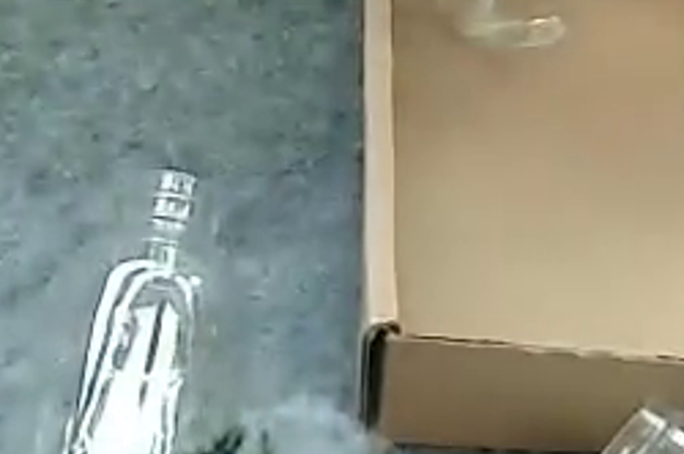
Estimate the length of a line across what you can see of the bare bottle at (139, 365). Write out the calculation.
Actual span: about 2.8 cm
Edges: (83, 351), (213, 385)
Span in pixels = sqrt((213 - 83)^2 + (385 - 351)^2) = 134 px
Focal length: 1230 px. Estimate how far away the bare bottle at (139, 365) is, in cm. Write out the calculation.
Depth = focal length * actual span / span in pixels = 1230 * 2.8 / 134 = 25.7 cm
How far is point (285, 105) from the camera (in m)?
0.300
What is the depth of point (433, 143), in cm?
29.1
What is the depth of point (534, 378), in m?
0.221
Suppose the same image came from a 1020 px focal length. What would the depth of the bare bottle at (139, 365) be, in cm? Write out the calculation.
Depth = focal length * actual span / span in pixels = 1020 * 2.8 / 134 = 21.3 cm
